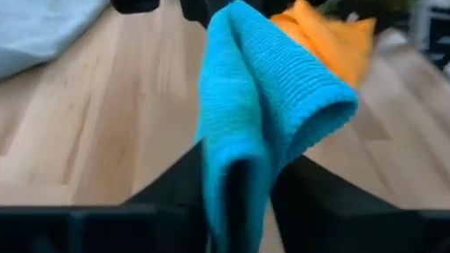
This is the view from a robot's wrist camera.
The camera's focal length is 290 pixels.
To line the gripper up with the yellow towel seen at [339, 41], it needs to move 15.0 centimetres to the right.
Measured from the camera, the yellow towel seen at [339, 41] is 38.2 centimetres away.
